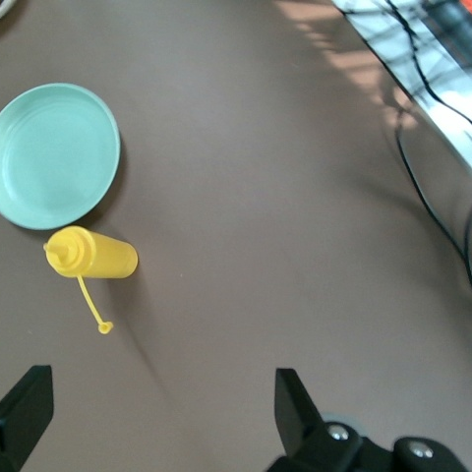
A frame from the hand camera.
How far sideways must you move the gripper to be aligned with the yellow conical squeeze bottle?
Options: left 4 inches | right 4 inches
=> left 4 inches
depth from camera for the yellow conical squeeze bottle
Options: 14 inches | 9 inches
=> 14 inches
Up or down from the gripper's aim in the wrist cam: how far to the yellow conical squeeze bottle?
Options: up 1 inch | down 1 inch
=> up 1 inch
